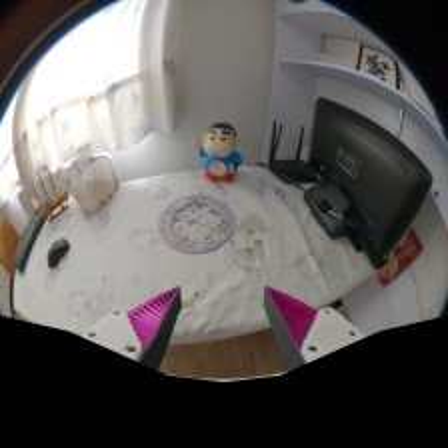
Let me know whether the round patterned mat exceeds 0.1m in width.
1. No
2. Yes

2

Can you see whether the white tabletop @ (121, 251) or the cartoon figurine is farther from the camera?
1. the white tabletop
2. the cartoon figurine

2

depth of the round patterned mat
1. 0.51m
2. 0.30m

1

